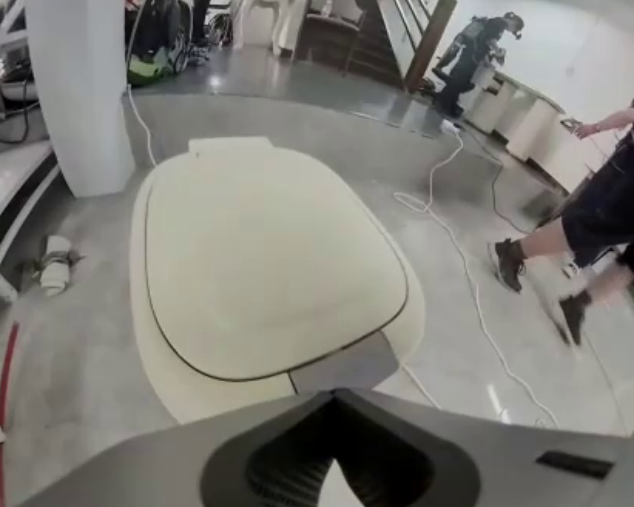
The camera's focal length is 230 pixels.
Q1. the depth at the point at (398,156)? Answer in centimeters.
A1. 100.3

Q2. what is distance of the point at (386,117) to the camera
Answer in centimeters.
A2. 93.5

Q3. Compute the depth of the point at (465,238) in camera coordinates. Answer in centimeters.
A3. 97.5

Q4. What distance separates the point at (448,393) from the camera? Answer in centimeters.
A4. 48.6

